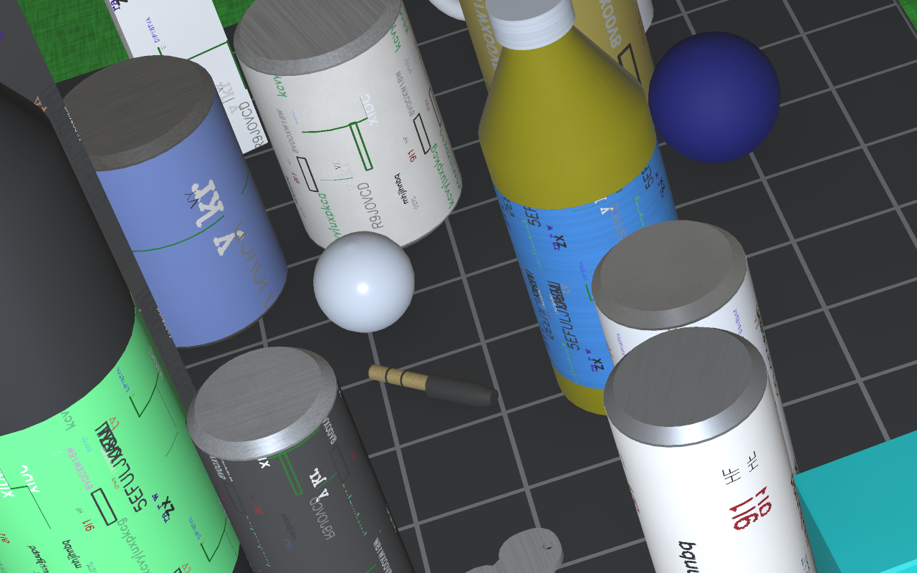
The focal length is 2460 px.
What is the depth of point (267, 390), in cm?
83.0
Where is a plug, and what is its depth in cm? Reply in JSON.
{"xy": [438, 385], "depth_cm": 99.8}
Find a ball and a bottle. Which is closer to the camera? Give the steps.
Ball: pixel (364, 281), depth ≈ 101.8 cm
Bottle: pixel (568, 175), depth ≈ 89.0 cm
Depths: 89.0 < 101.8
Closer: bottle
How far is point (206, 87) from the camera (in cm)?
102.1
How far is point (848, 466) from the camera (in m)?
0.842
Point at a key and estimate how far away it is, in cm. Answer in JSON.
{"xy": [527, 554], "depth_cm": 92.5}
